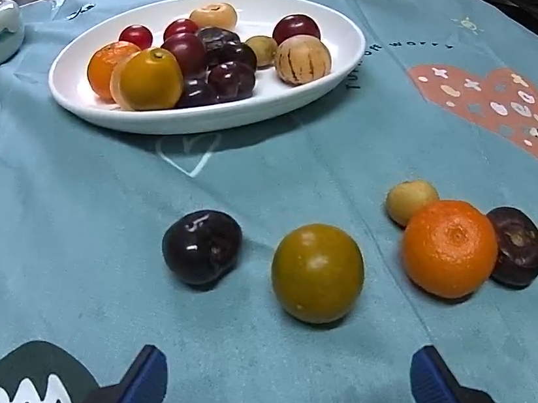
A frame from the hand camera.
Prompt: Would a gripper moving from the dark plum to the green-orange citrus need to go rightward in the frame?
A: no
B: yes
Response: B: yes

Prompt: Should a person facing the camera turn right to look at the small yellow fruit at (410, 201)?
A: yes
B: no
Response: B: no

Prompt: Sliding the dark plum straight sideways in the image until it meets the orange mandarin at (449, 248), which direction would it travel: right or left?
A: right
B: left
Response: A: right

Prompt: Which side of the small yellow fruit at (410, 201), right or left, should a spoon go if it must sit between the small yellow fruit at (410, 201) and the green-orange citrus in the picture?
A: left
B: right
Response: A: left

